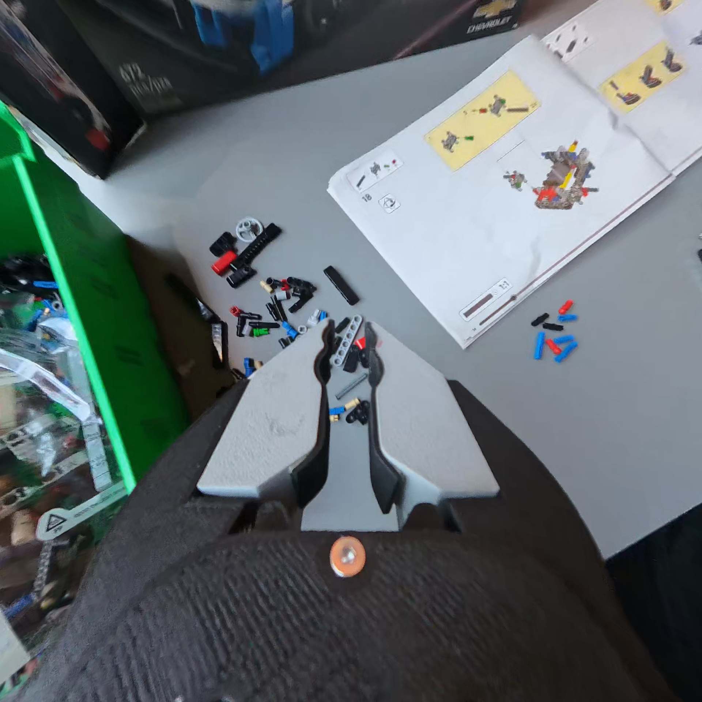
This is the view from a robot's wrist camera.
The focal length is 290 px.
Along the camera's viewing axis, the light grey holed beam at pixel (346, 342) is 248 mm out.
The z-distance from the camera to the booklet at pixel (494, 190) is 274 mm.
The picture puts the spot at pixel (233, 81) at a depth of 265 mm.
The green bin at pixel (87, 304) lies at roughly 159 mm from the camera.
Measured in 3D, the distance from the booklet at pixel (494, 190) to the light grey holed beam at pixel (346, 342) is 199 mm.
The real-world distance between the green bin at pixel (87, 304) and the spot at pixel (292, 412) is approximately 154 mm.
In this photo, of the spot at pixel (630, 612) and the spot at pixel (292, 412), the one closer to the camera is the spot at pixel (292, 412).
